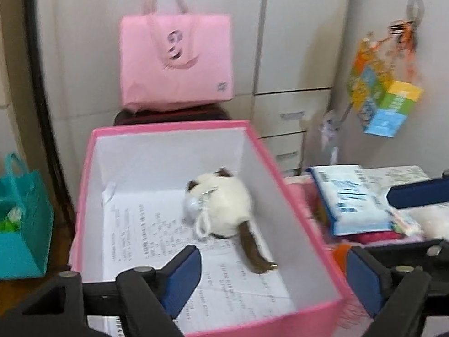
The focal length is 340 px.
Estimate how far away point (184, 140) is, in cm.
43.3
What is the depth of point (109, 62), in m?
0.897
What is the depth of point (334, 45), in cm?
122.6
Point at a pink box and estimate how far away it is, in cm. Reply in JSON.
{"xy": [266, 325], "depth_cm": 21.9}
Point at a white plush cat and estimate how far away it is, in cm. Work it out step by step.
Location: (221, 206)
Edges: (197, 236), (254, 216)
Size in pixels = √((254 − 197)² + (236 − 216)²) = 60 px
Real size ≈ 7.1 cm
Distance = focal length × real size / size in pixels = 340 × 7.1 / 60 = 40.2 cm
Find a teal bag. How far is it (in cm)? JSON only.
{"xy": [15, 220], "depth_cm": 78.1}
